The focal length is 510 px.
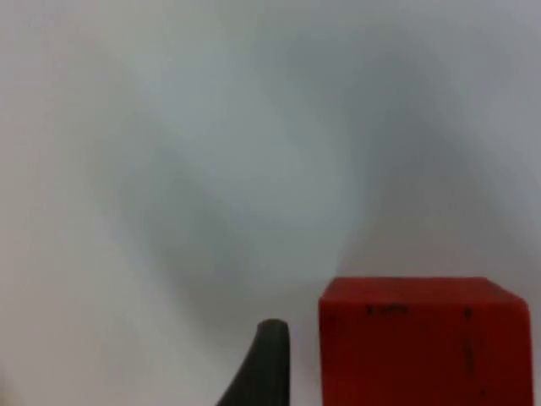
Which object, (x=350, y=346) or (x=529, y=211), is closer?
(x=350, y=346)

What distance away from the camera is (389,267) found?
0.584ft

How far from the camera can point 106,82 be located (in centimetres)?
20.3

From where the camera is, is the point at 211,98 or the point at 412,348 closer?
the point at 412,348

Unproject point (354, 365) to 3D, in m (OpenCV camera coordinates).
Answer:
(0.021, 0.037, 0.129)

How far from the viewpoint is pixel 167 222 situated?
19.6 centimetres

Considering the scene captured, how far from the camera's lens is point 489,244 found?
17.2 cm

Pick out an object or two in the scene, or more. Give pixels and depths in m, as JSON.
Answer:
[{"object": "red block", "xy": [423, 342], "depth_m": 0.126}]

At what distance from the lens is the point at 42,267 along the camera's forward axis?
207mm

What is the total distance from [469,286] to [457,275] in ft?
0.069

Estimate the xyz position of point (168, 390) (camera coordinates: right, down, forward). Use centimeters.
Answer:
(-3.8, 6.5, 19.4)

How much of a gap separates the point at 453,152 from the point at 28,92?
166mm

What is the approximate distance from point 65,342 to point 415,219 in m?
0.141

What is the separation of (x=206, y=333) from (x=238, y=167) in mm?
63

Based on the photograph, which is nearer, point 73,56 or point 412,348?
point 412,348

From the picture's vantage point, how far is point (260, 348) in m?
0.100

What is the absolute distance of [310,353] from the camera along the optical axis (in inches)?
7.19

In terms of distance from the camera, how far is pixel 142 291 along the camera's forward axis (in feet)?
0.647
